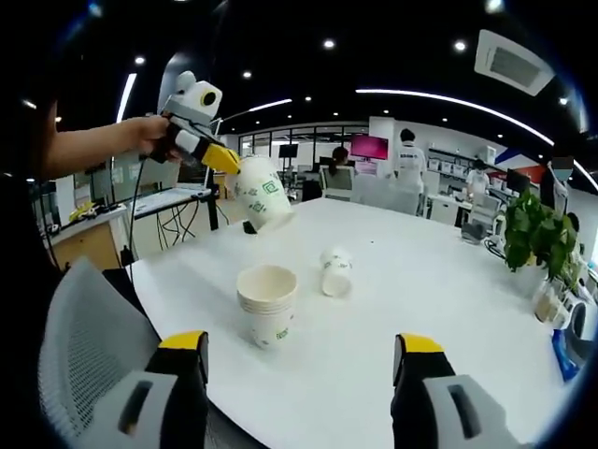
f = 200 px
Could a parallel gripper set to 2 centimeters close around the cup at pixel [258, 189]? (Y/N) N
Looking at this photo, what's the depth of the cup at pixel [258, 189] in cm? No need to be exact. 22 centimeters
